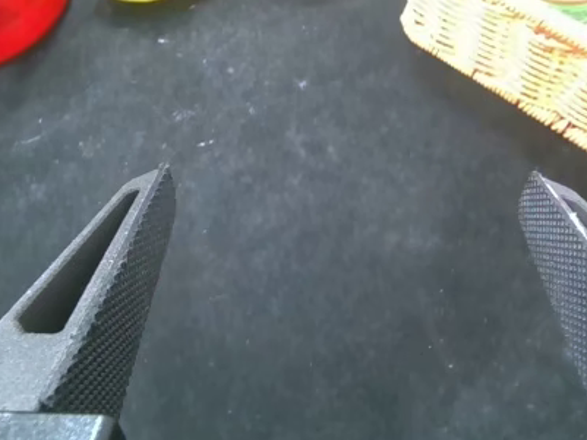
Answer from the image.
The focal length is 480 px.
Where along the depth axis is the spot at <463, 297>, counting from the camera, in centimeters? ~23.5 centimeters
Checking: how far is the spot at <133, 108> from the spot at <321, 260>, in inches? ~6.8 inches
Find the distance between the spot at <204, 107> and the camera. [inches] ~12.4 inches
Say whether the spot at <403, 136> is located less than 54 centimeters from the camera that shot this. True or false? true
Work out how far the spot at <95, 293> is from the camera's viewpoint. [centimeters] ~8.9 centimeters
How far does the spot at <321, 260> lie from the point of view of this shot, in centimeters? ~25.7 centimeters
